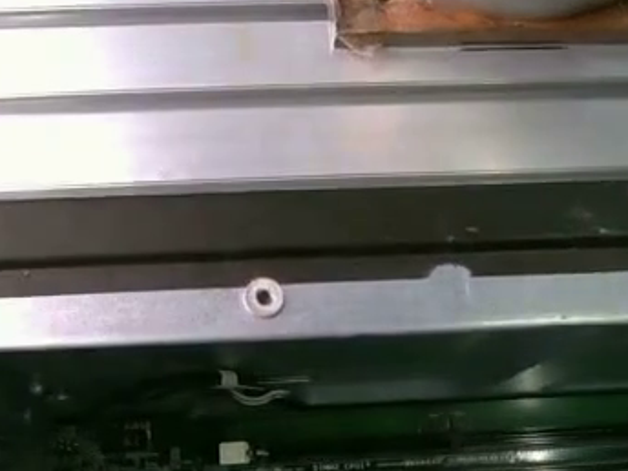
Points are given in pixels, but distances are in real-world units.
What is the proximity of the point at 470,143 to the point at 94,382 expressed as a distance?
18.4 cm

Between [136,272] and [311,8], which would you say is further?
[311,8]

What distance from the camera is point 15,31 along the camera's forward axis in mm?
291

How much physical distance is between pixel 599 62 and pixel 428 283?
25.5 cm

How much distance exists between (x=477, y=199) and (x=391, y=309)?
18mm

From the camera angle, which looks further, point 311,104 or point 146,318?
point 311,104

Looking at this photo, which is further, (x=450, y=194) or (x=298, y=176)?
(x=298, y=176)

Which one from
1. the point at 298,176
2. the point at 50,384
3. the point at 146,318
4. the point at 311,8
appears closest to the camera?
the point at 146,318

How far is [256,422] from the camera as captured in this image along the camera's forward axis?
0.226 meters

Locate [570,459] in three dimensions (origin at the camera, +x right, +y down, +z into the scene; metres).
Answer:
(0.082, 0.071, 0.229)

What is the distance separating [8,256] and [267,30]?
9.16 inches

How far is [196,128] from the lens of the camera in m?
0.284

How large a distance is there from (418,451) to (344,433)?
24 millimetres

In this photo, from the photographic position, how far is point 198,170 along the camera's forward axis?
27.9cm

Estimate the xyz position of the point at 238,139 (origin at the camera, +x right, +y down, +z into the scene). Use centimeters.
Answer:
(-3.0, -3.7, 28.4)

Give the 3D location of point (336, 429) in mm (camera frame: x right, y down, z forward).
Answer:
(7, 62, 227)

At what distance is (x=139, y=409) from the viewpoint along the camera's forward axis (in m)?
0.211

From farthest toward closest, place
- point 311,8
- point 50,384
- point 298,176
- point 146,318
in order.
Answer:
point 311,8, point 298,176, point 50,384, point 146,318

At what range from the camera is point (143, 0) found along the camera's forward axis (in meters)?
0.302

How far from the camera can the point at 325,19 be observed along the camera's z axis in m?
0.306

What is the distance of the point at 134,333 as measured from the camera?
85 mm

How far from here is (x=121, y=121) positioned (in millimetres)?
282

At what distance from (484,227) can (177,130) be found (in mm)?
209
